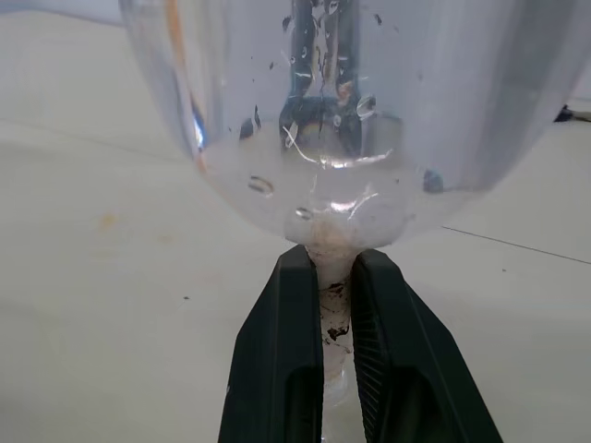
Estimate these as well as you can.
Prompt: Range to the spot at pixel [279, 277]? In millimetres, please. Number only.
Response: 73

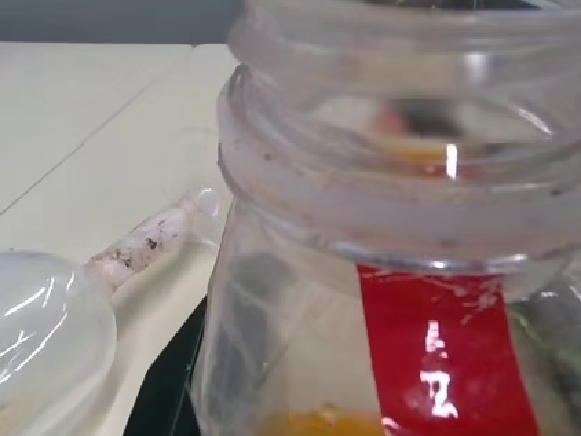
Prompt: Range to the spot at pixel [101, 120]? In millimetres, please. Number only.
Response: 468

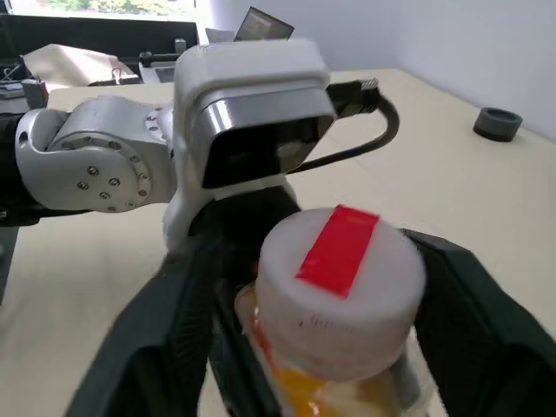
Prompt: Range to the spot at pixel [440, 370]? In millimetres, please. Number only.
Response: 73

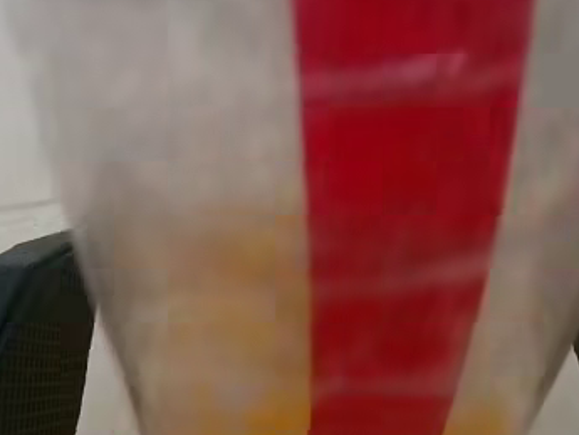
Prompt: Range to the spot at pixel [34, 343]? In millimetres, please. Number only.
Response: 72

